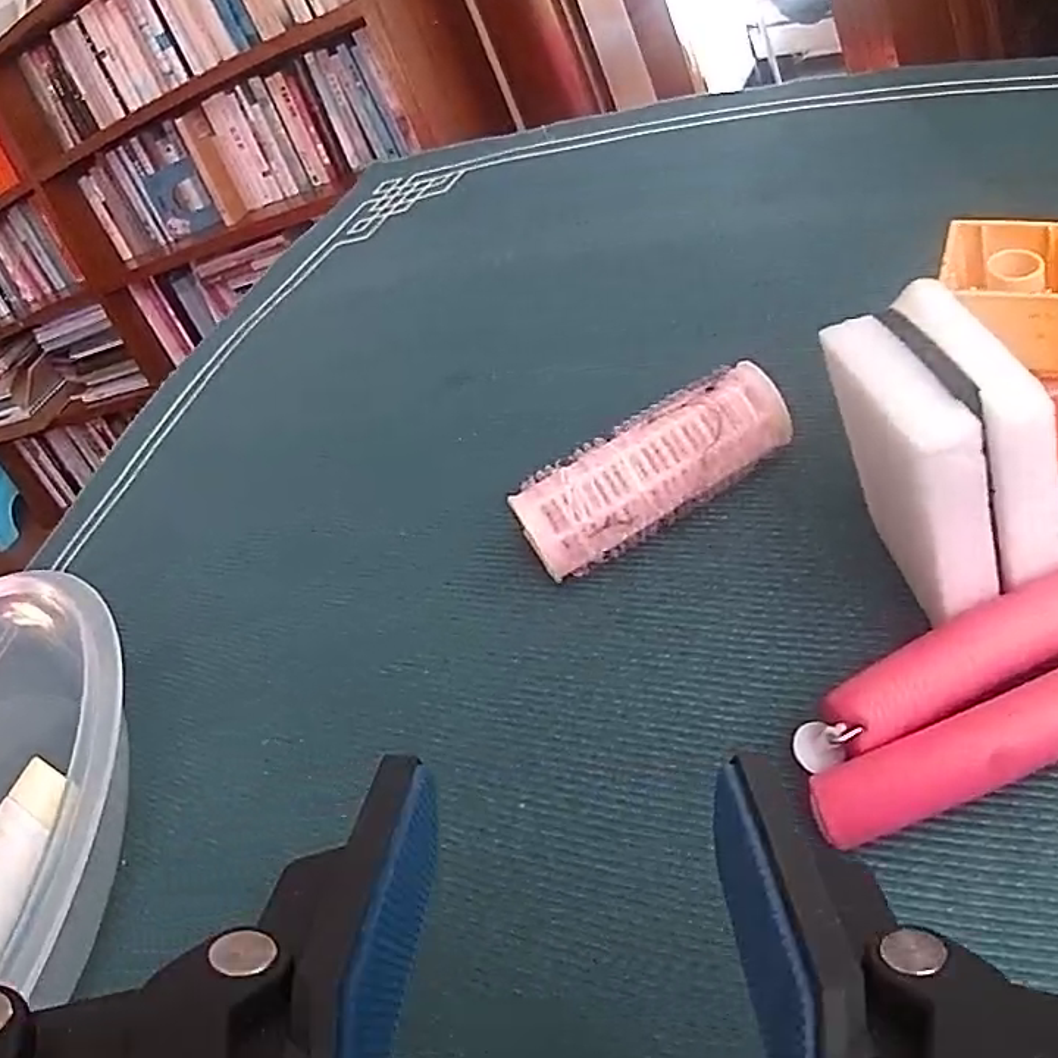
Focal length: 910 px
[request] In the camera image, which way should you move to go from the white sponge block at (942, 448) toward the pink hair roller, left or right?
[reply] left
[request] Suppose the camera faces due south. Is the pink hair roller on the west or east side of the orange block at (1016, 287)?
[reply] east
[request] To get the white sponge block at (942, 448) more centred, should the arm rotate the camera a bit right?
[reply] yes
